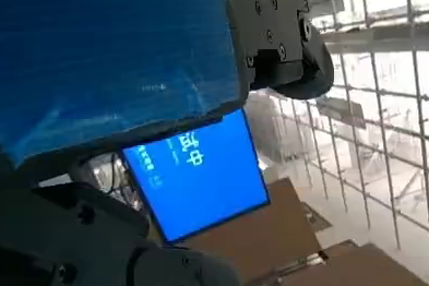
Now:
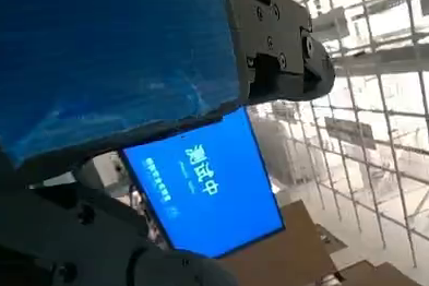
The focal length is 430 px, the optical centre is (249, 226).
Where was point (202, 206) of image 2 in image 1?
[187, 179]
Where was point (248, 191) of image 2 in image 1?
[234, 164]
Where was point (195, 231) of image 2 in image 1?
[179, 203]
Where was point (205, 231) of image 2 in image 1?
[189, 204]
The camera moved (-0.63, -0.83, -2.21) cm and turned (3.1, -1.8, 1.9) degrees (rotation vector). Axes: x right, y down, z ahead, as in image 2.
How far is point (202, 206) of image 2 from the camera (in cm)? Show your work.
Same point in image 1: (187, 179)
Lens distortion: small
Without the rotation = (187, 179) rotated by (-3.1, 1.8, -1.9) degrees = (200, 204)
Parallax in x = 200 - 202 = -2 px, too small to triangulate
Depth ≈ 121.1 cm
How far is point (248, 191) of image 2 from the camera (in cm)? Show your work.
Same point in image 1: (234, 164)
Lens distortion: small
Without the rotation = (234, 164) rotated by (-3.1, 1.8, -1.9) degrees = (246, 188)
Parallax in y = 188 - 191 = -3 px, too small to triangulate
Depth ≈ 123.2 cm
